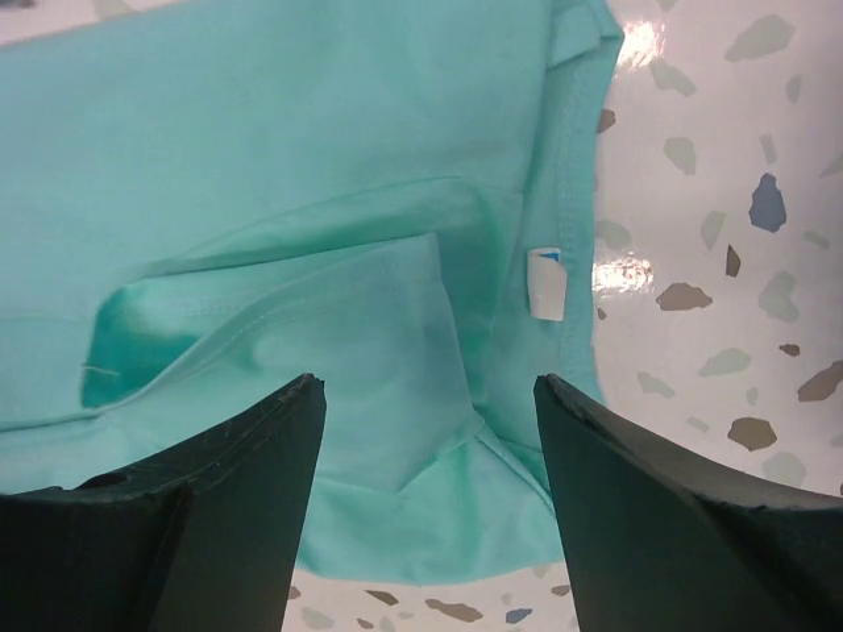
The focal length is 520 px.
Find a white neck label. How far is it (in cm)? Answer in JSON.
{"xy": [544, 285], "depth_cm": 20.5}
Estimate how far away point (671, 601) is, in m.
0.068
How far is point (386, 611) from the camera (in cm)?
28.2
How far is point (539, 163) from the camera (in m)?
0.189
